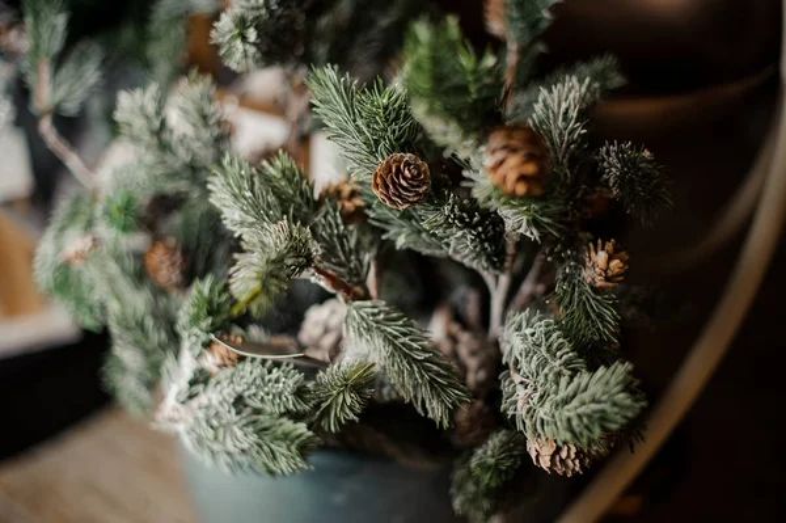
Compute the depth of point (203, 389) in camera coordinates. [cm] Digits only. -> 51.4
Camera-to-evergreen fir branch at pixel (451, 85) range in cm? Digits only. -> 39.6
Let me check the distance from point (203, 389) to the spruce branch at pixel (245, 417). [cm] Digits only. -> 3.1
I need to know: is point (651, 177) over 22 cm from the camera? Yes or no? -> Yes.
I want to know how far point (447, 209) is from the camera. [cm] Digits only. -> 45.8
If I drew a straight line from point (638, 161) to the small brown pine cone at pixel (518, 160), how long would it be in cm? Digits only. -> 8.2
